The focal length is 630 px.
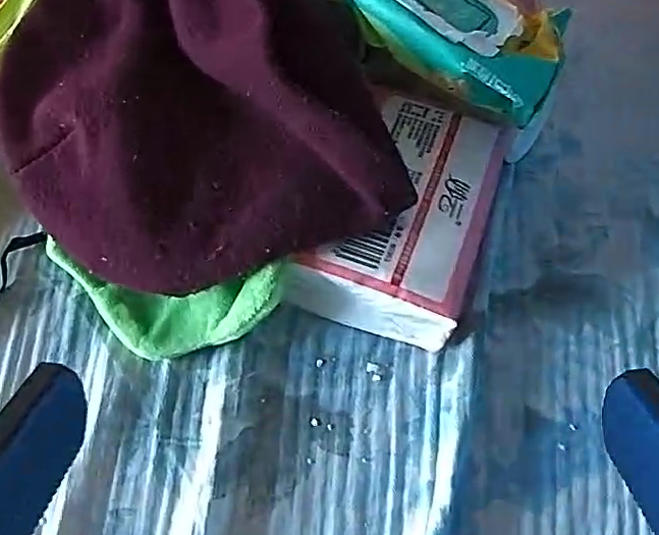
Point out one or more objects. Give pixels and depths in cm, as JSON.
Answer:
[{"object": "maroon hat", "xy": [188, 113], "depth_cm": 28.0}, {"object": "green cloth", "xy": [178, 317], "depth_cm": 30.8}]

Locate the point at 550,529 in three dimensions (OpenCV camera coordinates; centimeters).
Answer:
(10.2, 12.5, 26.4)

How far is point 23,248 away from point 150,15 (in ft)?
0.519

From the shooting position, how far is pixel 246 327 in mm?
285

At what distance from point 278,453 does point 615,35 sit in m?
0.380

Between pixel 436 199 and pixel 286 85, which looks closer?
pixel 286 85

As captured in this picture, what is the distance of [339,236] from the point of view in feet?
0.902

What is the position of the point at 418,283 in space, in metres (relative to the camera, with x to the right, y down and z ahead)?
(0.038, 0.007, 0.272)

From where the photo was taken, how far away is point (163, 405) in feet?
0.985

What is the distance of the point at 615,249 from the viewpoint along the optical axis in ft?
1.094

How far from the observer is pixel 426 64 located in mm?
278

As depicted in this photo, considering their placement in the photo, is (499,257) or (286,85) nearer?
(286,85)

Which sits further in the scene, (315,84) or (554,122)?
(554,122)

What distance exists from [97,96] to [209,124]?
2.24 inches

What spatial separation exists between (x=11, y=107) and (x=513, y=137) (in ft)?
0.875

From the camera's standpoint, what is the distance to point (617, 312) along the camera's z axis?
0.315 meters

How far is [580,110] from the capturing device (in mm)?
383

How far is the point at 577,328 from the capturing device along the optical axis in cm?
31.2
